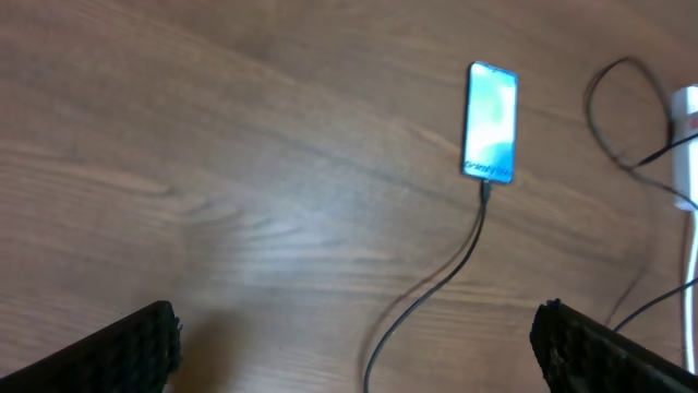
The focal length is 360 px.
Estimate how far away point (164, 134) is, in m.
0.350
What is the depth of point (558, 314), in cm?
8.2
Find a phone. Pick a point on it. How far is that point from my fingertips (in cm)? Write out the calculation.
Where the fingertips would meet: at (346, 322), depth ≈ 9.5 cm
Phone: at (493, 82), depth ≈ 47.5 cm
Forward = object depth - fingertip depth = 47.5 - 9.5 = 38.0 cm
Right of the fingertips ≈ 19.4 cm
Down from the fingertips ≈ -18.8 cm
Distance = √(forward² + right² + down²) = √(38.0² + 19.4² + (-18.8)²) = 46.6 cm
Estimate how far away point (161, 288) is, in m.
0.331
